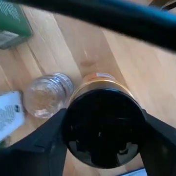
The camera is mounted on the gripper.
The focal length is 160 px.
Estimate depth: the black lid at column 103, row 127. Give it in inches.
3.2 in
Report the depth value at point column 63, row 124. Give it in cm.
8.2 cm
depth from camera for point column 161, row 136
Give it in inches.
2.7 in
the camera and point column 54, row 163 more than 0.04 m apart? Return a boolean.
true
